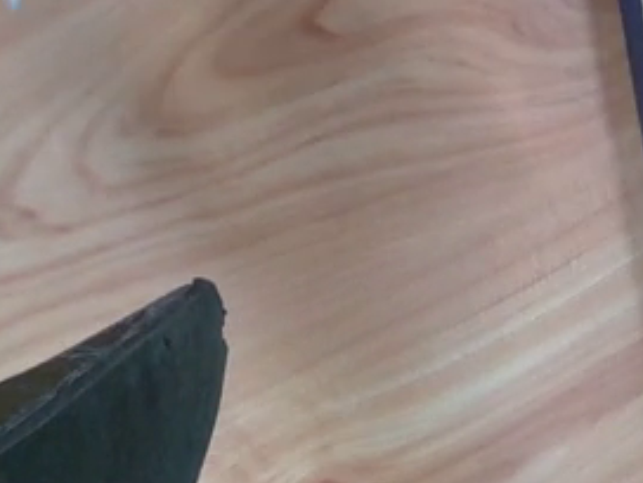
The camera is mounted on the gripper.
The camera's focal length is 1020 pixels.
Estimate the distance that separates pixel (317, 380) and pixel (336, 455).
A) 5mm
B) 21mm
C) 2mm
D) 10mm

B

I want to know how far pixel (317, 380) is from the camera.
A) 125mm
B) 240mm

B

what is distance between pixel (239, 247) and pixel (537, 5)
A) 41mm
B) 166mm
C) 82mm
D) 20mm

C

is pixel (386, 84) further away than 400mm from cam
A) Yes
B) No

B

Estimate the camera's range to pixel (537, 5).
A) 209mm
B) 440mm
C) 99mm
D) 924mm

A

